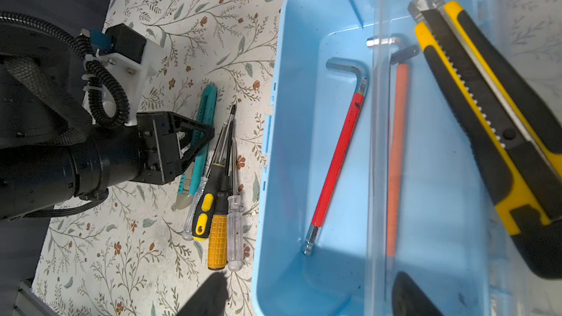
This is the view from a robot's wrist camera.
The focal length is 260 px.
If a card slides sideways across the lens and the yellow cutter at column 516, row 135 is still visible after the red hex key at column 336, row 161 is hidden, which side did the card come from, right or left?
1) left 2) right
Answer:
1) left
The yellow cutter at column 516, row 135 should sit in the middle of the final image. Adding canvas is not allowed, only trimming: which side, left or right?
1) left 2) right
Answer:
1) left
If a ripple spread out evenly in all directions from the camera, which object would it pass first, the red hex key at column 336, row 161 or the yellow cutter at column 516, row 135?
1) the red hex key 2) the yellow cutter
Answer:
2) the yellow cutter
